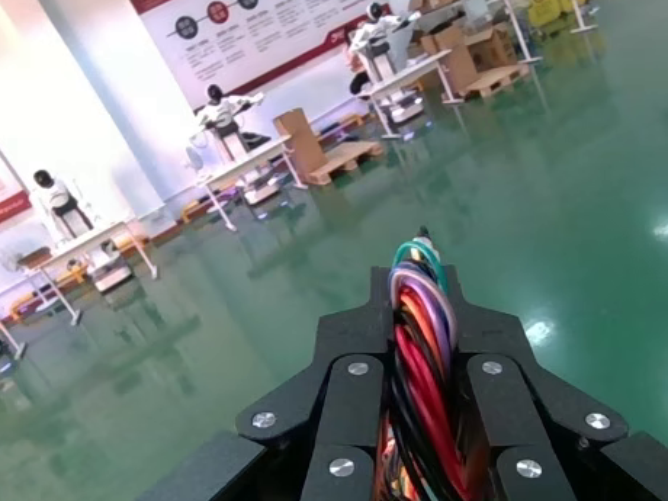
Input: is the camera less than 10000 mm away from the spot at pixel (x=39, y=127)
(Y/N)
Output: Y
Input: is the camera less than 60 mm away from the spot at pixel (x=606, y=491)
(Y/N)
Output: N
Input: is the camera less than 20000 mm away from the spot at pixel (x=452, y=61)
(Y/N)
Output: Y
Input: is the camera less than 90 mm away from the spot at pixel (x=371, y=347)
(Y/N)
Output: N
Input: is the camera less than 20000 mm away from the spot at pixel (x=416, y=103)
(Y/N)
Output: Y
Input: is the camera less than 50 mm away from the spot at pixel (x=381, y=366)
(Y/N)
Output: N
